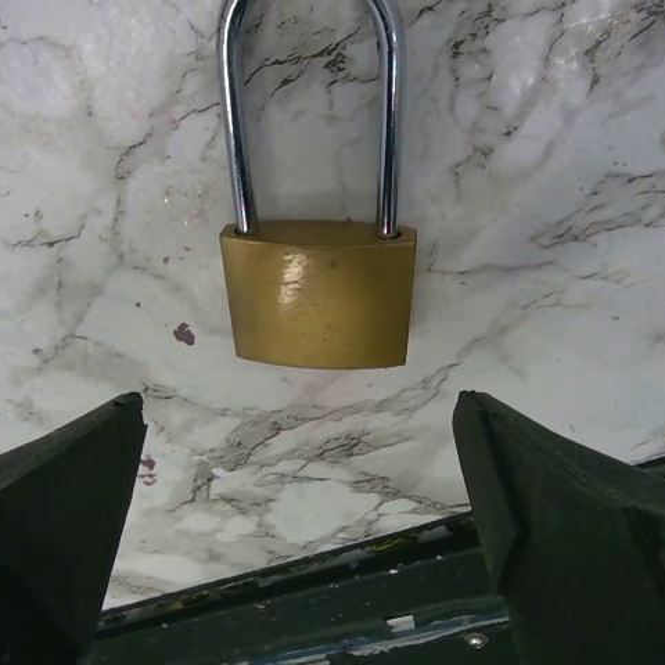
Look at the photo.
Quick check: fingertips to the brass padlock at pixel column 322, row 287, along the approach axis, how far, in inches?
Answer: Around 1.2 inches.
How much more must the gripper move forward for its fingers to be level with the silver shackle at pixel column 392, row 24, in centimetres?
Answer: Around 6.0 centimetres.
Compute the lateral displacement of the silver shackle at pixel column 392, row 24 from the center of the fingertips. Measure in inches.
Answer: Right 0.9 inches.
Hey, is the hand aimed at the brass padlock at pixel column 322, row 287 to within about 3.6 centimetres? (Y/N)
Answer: Y.
